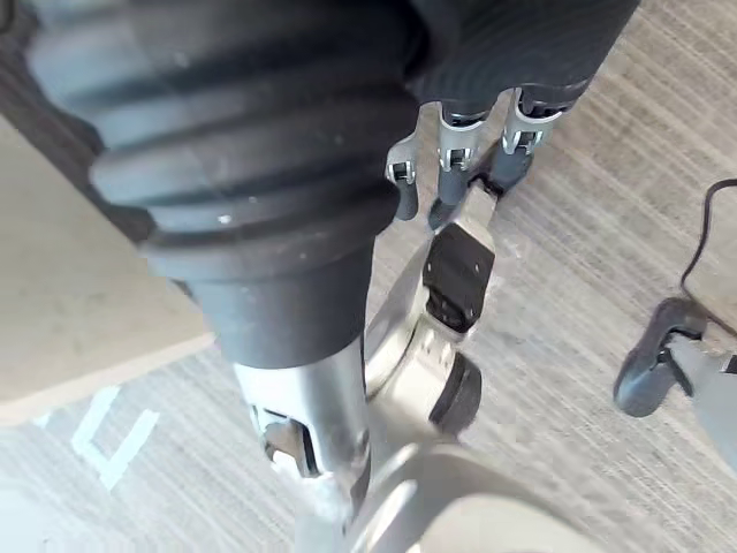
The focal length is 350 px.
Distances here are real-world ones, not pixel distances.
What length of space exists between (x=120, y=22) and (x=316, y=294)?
4.6 centimetres

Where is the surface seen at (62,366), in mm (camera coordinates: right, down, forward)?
(-346, 90, 405)

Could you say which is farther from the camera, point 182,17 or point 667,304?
point 667,304

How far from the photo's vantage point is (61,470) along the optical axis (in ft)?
2.40

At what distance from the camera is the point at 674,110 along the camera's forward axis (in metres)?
0.45

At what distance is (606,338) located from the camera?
0.51m

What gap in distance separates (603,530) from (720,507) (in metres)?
0.17

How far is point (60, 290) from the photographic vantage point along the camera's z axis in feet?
1.58

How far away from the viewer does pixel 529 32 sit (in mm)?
74

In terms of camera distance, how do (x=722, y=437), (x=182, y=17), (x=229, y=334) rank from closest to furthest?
1. (x=182, y=17)
2. (x=229, y=334)
3. (x=722, y=437)

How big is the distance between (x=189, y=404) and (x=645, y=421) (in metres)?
0.74

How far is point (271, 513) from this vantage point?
0.64m

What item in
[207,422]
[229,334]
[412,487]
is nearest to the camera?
[229,334]

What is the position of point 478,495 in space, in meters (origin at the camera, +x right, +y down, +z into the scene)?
(0.035, 0.061, 0.103)

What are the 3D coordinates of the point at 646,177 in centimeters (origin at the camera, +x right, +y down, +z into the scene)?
(38.8, -15.1, 46.9)

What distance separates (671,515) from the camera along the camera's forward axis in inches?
20.45

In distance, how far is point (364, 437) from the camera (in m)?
0.09

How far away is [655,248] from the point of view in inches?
18.86

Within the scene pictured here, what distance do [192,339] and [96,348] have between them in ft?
0.56

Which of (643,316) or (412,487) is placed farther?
(643,316)

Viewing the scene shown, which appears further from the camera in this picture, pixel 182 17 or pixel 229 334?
pixel 229 334

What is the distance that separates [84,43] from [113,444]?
0.86 meters

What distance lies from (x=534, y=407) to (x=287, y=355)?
56.8 centimetres
